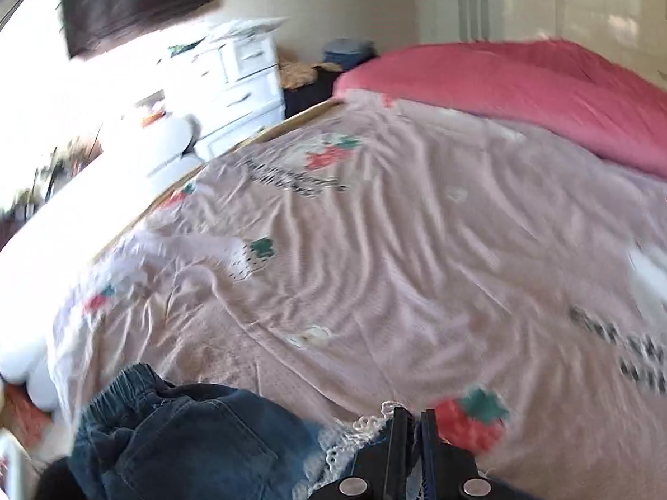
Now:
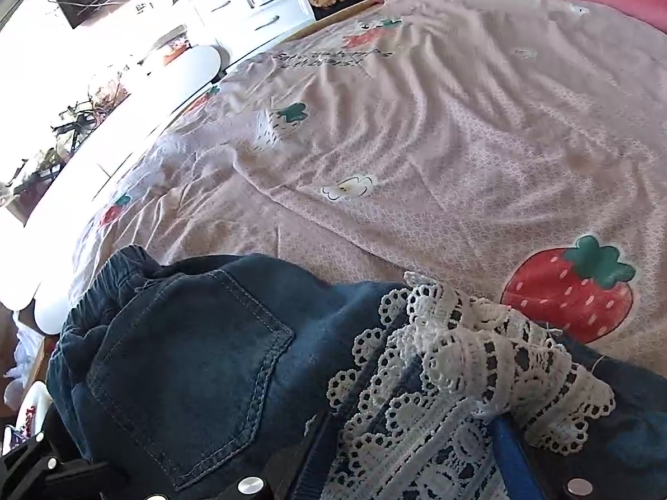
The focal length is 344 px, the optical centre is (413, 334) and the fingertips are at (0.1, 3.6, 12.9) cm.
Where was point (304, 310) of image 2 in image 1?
[283, 440]
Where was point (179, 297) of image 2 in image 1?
[190, 419]
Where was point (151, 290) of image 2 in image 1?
[166, 408]
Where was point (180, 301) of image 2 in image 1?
[191, 422]
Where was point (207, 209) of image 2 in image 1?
[193, 330]
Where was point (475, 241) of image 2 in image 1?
[398, 392]
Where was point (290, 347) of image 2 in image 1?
[276, 465]
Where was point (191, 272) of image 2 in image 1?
[196, 398]
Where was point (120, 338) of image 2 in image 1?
[145, 443]
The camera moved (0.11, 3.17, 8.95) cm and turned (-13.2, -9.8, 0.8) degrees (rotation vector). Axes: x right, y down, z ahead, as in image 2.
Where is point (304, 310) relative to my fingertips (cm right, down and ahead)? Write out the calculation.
Match in image 1: (283, 440)
Lens distortion: too large to triangulate
Depth ≈ 15.2 cm
Right of the camera ≈ -5.0 cm
Down from the camera ≈ -1.1 cm
Offset = (right, down, depth) - fingertips = (-5.0, -1.1, 15.2) - (0.1, 3.6, 12.9) = (-5.1, -4.7, 2.3) cm
Between the fingers? no
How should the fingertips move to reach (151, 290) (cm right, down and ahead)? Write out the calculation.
Match in image 1: (166, 408)
Lens distortion: large, but it mostly cancels out here
With the camera's turn undone = (166, 408) rotated by (13.2, 9.8, -0.8) degrees = (251, 327)
Disparity in x = 251 - 151 = 100 px
Pixels from centre = 251 - 413 = -162 px
Depth = (focal length × move right - pixels from centre × move ahead) / disparity = (344 × 0.11 - (-162) × 8.95) / 100 = (37.84 - (-1449.9)) / 100 = 1487.74 / 100 = 14.9 cm
Right of the camera ≈ -14.5 cm
Down from the camera ≈ -2.4 cm
Offset = (right, down, depth) - fingertips = (-14.5, -2.4, 14.9) - (0.1, 3.6, 12.9) = (-14.6, -6.0, 2.0) cm
Between the fingers? no
